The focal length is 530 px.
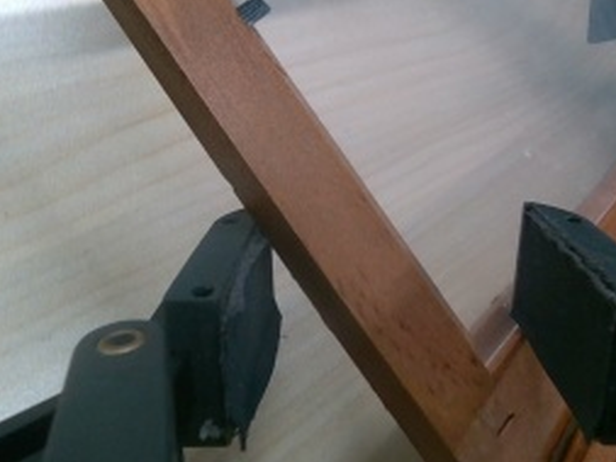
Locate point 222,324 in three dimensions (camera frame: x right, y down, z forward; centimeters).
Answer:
(-1.1, 1.2, 7.0)

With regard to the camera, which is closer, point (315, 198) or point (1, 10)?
point (315, 198)

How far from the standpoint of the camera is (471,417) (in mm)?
84

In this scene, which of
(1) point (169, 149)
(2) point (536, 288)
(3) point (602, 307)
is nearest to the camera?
(3) point (602, 307)

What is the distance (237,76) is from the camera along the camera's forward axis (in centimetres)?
8.5

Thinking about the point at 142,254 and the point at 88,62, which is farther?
the point at 88,62

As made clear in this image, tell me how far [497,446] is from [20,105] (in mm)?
148

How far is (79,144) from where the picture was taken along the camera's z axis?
15.2 centimetres

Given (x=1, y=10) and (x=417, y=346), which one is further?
(x=1, y=10)

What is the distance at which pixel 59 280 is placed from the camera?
5.16 inches

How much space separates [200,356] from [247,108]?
38 mm

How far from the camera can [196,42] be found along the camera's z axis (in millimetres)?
84

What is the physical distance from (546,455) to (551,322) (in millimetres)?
22

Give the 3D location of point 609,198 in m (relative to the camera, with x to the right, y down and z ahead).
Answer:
(0.092, -0.010, 0.154)

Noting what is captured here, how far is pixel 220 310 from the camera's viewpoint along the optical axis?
6.9 centimetres

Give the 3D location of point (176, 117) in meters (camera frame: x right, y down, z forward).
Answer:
(-0.041, -0.036, 0.170)

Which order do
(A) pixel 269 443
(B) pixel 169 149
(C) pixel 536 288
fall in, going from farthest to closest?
(B) pixel 169 149, (A) pixel 269 443, (C) pixel 536 288

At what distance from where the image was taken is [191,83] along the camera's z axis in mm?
80

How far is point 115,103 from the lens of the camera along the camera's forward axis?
165 mm

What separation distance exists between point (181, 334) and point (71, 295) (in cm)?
7.2

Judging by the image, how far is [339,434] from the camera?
13.6cm
